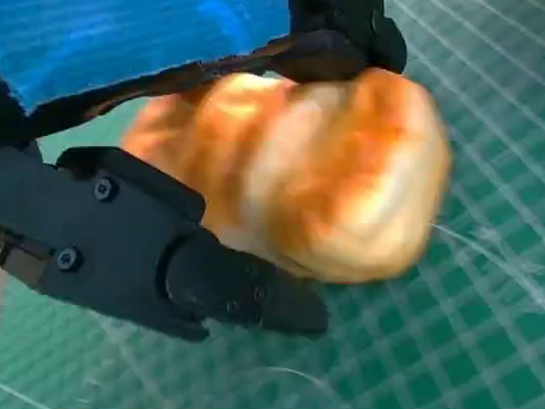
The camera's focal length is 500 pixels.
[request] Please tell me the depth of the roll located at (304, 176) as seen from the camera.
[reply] 12.6cm
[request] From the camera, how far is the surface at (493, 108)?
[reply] 15.0cm
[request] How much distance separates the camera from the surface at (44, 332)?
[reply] 22.8cm
